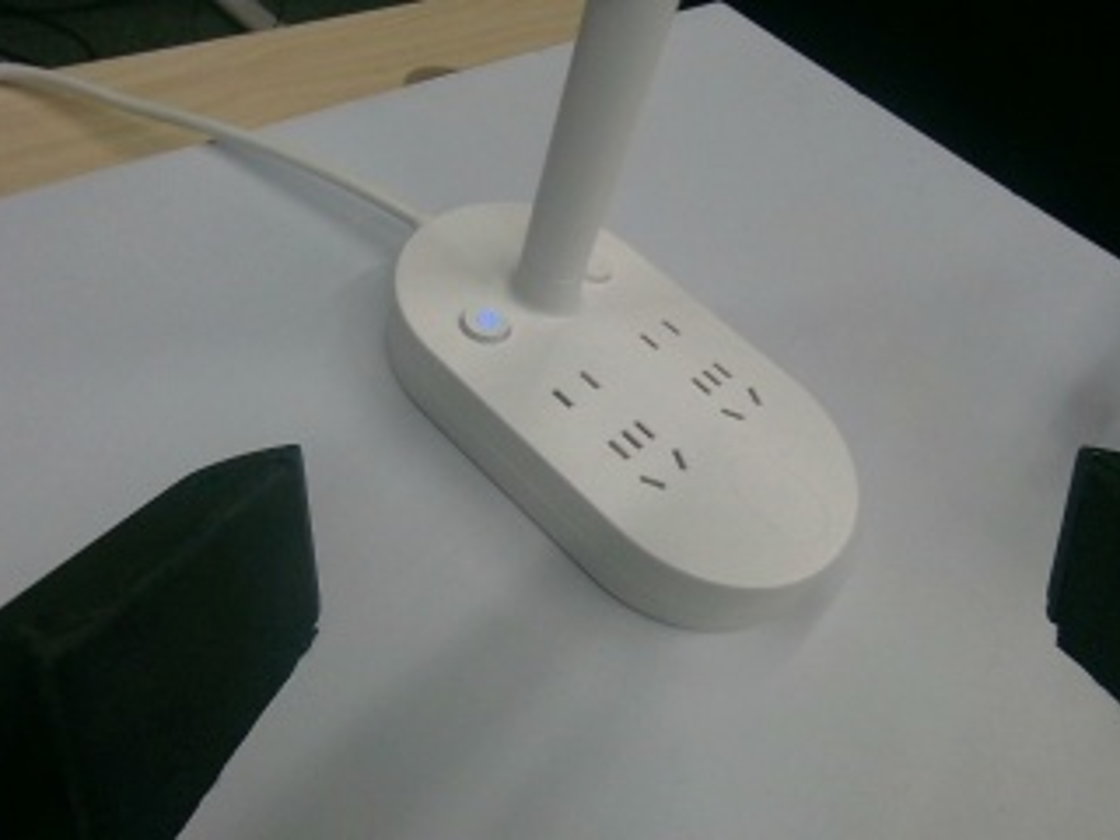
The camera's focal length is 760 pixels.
**Actual length of the power strip seen at [624, 414], please. Report lengths in m. Just the number.**
0.174

**Could you tell me how far apart the power strip seen at [624, 414] and the small button seen at [484, 323] really are? Report lengths in m. Just the number.**
0.053

**Estimate how far from the lens the small button seen at [484, 323] is. Report lengths in m. Just the number.**
0.243

